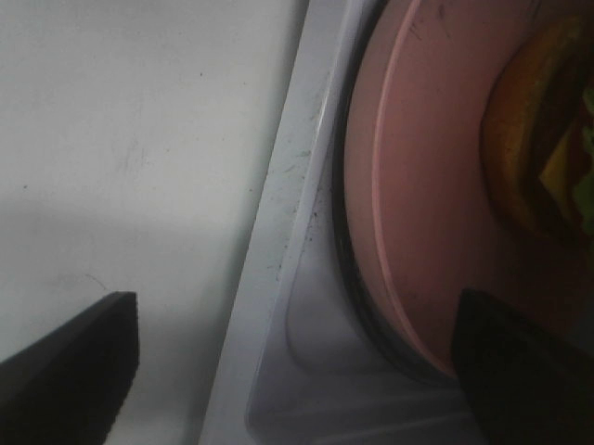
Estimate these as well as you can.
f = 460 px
jaw alignment to the burger: right by 10 centimeters and up by 3 centimeters
the pink plate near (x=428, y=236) distance from fingertips: 11 centimeters
the burger ahead of fingertips along the gripper's axis: 9 centimeters
